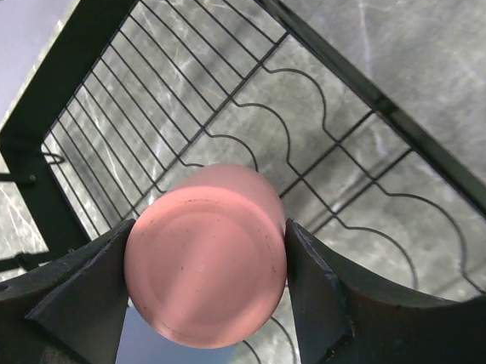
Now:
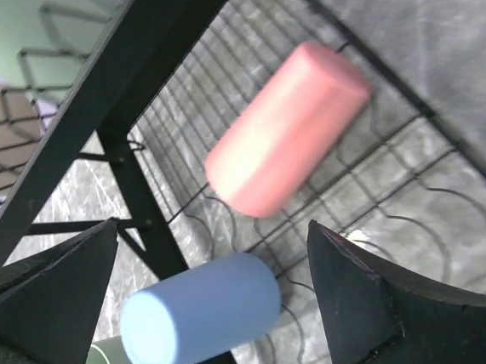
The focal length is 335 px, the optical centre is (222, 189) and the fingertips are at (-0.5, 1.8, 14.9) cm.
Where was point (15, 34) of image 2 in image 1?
out of view
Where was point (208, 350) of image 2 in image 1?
out of view
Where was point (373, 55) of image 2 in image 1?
[317, 43]
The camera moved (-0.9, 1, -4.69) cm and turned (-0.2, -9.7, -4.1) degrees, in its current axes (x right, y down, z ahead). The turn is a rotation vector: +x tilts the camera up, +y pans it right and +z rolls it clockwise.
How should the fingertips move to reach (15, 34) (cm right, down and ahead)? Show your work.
Same point in image 1: out of view, so can't triangulate
Estimated depth ≈ 15.6 cm
Right of the camera = (x − centre x) × depth ÷ focal length = (15 − 222) × 15.6 ÷ 335 = -9.6 cm
Down from the camera = (y − centre y) × depth ÷ focal length = (34 − 189) × 15.6 ÷ 335 = -7.2 cm
Offset = (right, down, depth) − fingertips = (-9.6, -7.2, 15.6) − (-0.5, 1.8, 14.9) = (-9.1, -9.0, 0.7) cm
Between the fingers? no
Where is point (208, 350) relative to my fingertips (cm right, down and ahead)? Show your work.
Same point in image 1: out of view, so can't triangulate
Estimated depth ≈ 24.7 cm
Right of the camera = (x − centre x) × depth ÷ focal length = (208 − 222) × 24.7 ÷ 335 = -1.0 cm
Down from the camera = (y − centre y) × depth ÷ focal length = (350 − 189) × 24.7 ÷ 335 = 11.9 cm
Offset = (right, down, depth) − fingertips = (-1.0, 11.9, 24.7) − (-0.5, 1.8, 14.9) = (-0.5, 10.1, 9.8) cm
Between the fingers? no
